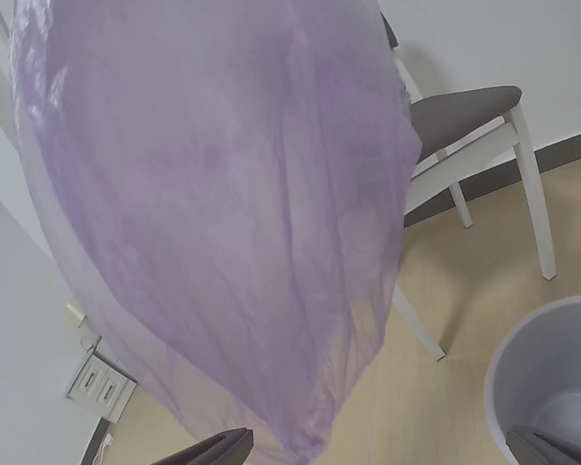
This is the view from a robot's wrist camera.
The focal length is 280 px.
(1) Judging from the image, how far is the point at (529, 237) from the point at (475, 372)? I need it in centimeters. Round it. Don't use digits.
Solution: forty-three centimetres
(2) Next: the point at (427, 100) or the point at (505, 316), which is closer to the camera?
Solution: the point at (505, 316)
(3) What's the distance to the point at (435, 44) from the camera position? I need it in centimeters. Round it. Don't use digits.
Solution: seventy-one centimetres
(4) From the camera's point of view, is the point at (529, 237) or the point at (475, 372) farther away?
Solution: the point at (529, 237)
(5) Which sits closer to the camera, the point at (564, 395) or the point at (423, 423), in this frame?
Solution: the point at (564, 395)
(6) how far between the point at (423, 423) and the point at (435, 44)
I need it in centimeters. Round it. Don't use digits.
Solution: one hundred three centimetres
